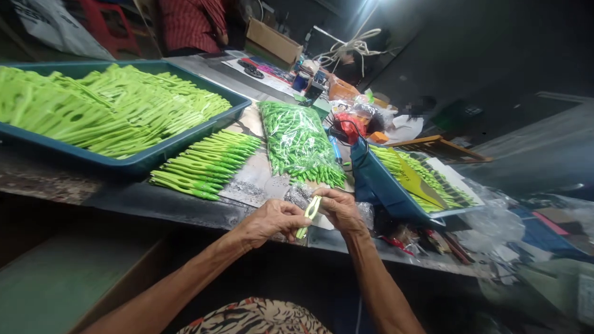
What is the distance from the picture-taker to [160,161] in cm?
26.2

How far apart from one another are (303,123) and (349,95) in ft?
4.877

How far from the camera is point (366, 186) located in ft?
1.453

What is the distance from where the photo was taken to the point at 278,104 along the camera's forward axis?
0.525 metres

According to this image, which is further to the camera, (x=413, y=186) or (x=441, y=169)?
(x=441, y=169)

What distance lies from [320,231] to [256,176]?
226 millimetres

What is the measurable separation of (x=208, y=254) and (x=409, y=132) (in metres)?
1.709

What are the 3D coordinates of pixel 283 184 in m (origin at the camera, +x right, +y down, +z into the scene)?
(-0.035, 0.060, 0.388)

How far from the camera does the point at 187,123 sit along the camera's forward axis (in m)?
0.322

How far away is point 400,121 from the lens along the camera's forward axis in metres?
1.446

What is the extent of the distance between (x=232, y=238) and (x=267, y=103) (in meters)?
0.556

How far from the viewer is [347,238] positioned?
27.1 centimetres

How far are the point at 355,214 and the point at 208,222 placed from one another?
0.248 m

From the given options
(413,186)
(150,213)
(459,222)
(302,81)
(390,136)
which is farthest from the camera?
(390,136)

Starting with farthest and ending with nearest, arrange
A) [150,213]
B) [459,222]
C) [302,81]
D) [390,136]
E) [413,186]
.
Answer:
[390,136] > [302,81] > [459,222] > [413,186] > [150,213]

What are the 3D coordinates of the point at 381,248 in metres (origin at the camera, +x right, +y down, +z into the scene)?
(0.210, 0.271, 0.378)

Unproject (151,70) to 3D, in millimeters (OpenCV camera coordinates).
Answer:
(-409, -362, 405)

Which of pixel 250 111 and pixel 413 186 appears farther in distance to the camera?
pixel 250 111

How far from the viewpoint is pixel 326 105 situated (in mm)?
748

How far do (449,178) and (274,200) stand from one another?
27.19 inches

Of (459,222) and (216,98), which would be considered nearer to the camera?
(216,98)

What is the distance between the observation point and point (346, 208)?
256 mm

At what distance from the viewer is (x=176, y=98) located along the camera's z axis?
1.127 ft
